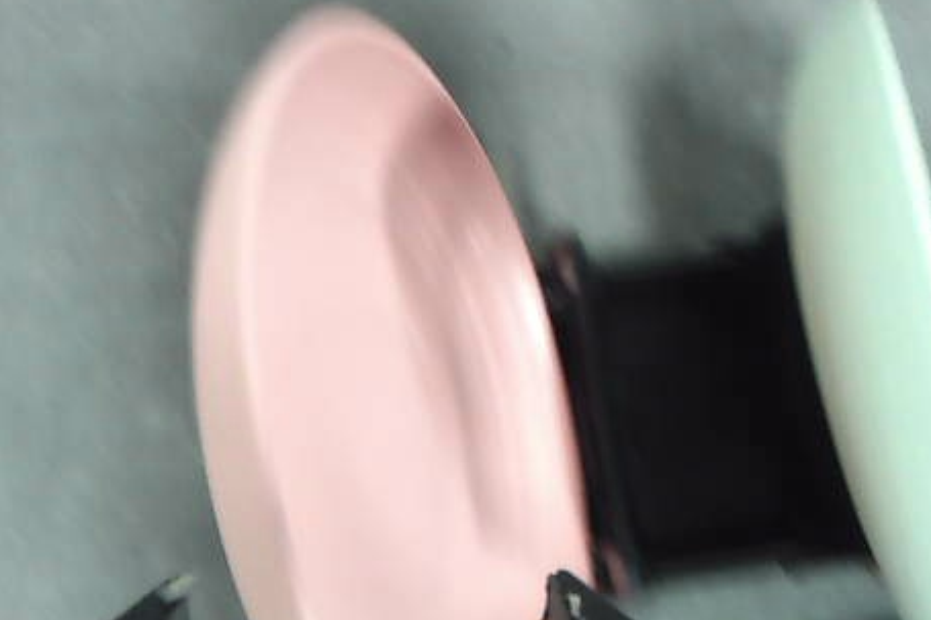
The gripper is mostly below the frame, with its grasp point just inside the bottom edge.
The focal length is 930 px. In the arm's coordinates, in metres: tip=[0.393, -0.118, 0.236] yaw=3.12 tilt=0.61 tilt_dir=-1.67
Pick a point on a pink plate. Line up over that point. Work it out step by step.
Pink plate: at (377, 506)
Going straight down, the gripper lands at: (346, 615)
Gap right in the image ≈ 0.006 m
Gap up in the image ≈ 0.027 m
Image right, in the arm's axes = (cos(yaw), sin(yaw)) = (cos(3.12), sin(3.12)) = (-1.000, 0.022)
Image up, in the arm's axes = (-sin(yaw), cos(yaw)) = (-0.022, -1.000)
Move = gap right × image right + gap up × image up = 0.006 × (-1.000, 0.022) + 0.027 × (-0.022, -1.000) = (-0.007, -0.027) m
New position = tip + move = (0.393, -0.118) + (-0.007, -0.027) = (0.386, -0.145) m
Distance to move = √((-0.007)² + (-0.027)²) = 0.028 m
Lined up before moving (within 0.02 m)? 0.028 ≥ 0.02, so no
